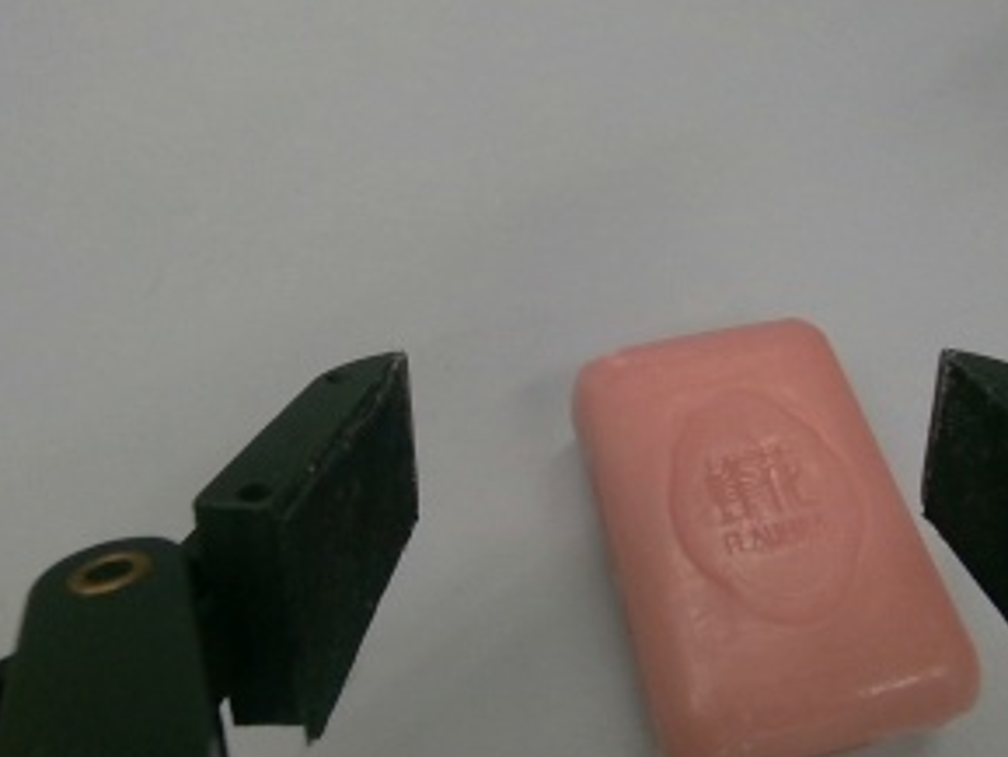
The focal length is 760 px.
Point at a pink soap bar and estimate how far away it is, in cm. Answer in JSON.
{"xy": [800, 640], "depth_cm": 11.8}
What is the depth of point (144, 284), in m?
0.190
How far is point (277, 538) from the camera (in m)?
0.065
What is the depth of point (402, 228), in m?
0.201
